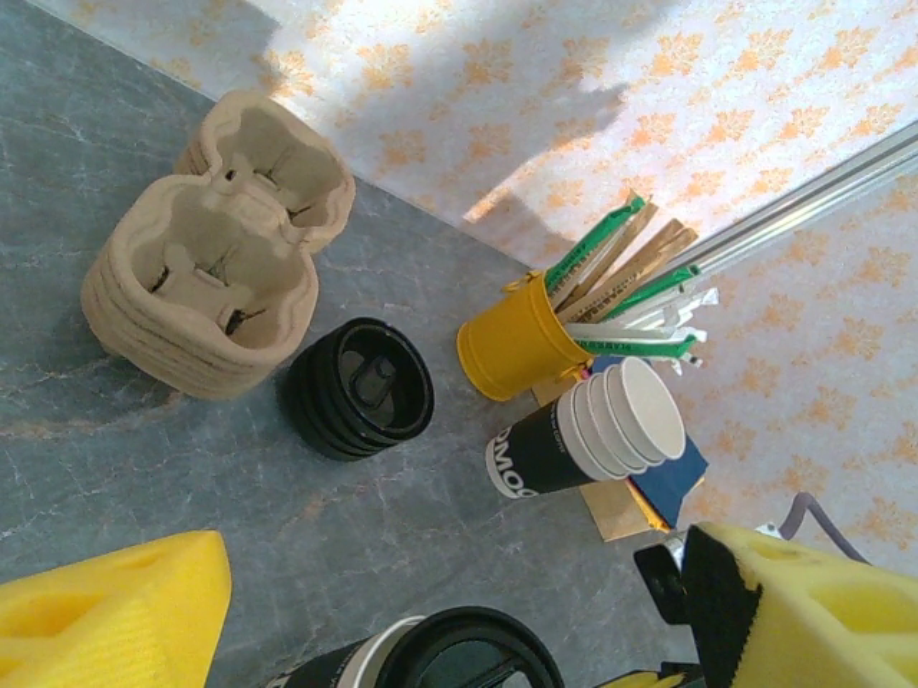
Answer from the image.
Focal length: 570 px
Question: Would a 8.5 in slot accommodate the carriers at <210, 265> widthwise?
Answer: Yes

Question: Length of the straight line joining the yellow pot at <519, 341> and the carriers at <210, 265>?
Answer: Around 11.0 in

